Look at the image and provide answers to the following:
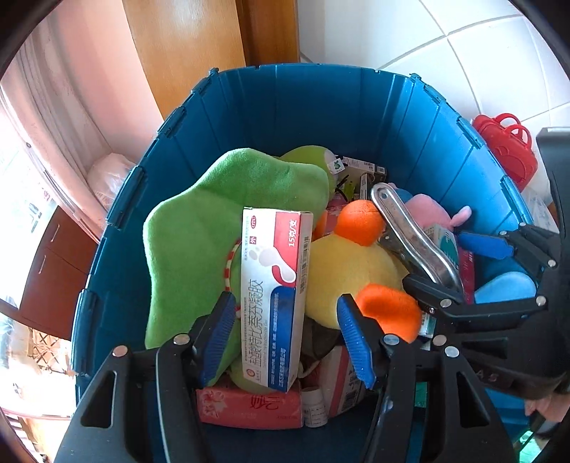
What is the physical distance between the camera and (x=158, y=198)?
0.184 m

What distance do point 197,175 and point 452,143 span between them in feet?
1.130

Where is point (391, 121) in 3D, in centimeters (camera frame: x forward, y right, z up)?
(35.1, 20.9, 23.4)

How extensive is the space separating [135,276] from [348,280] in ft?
0.556

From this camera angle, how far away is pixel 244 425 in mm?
162

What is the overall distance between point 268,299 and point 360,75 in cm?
38.9

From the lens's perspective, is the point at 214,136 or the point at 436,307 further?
the point at 214,136

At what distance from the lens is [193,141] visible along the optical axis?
239mm

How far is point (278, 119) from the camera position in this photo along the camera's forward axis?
0.366 meters

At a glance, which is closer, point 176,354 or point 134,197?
point 176,354

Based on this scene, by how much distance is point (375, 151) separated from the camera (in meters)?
0.420

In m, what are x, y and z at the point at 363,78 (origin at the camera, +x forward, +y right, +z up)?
(0.293, 0.138, 0.285)

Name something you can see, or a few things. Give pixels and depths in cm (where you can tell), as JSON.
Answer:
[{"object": "green star plush", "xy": [214, 228]}, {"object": "blue plastic bin", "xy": [321, 118], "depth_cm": 36.4}]

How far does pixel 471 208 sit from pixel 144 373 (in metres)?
0.330

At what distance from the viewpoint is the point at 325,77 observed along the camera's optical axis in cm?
29.7

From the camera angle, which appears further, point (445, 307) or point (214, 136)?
point (214, 136)

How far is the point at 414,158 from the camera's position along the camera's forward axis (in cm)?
31.2

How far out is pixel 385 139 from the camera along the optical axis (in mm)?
389
